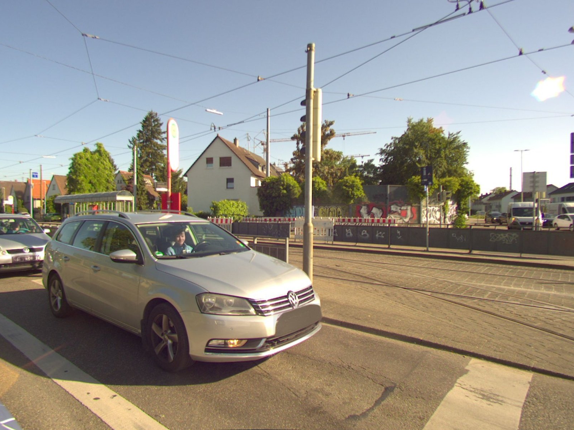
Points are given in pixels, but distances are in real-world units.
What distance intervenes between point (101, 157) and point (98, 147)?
1.75m

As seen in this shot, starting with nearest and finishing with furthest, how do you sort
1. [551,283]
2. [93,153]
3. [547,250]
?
[551,283] < [547,250] < [93,153]

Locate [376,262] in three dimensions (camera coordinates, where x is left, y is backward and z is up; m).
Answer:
(-2.82, -11.64, -1.48)

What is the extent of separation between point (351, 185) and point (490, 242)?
1611 centimetres

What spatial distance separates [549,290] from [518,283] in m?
0.60

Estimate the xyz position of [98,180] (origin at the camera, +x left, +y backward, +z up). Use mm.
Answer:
(31217, -57158, 5584)

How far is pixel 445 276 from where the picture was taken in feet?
30.0

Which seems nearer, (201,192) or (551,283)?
(551,283)

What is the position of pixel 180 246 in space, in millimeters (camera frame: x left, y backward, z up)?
(1493, -4893, -423)

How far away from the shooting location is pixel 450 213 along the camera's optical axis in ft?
103

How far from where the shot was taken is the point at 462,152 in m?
51.2

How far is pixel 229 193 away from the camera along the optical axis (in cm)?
4700

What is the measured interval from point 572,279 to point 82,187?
59.6 m

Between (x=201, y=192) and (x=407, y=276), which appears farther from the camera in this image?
(x=201, y=192)

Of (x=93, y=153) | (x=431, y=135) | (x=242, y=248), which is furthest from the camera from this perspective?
(x=93, y=153)

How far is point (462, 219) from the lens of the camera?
104 ft

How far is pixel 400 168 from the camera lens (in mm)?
52049

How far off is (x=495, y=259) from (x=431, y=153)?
41.5m

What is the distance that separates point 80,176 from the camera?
54.7m

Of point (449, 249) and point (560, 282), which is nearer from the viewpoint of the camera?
point (560, 282)

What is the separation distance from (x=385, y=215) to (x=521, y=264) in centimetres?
1785

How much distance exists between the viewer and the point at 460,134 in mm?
51457

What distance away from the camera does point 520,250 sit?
11979mm
